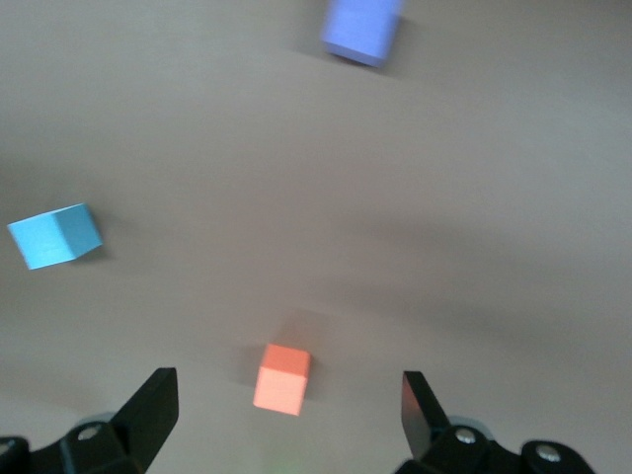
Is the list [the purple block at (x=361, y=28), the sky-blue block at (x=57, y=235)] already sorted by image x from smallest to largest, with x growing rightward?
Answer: No
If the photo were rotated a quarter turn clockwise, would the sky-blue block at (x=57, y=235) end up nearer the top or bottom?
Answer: Top
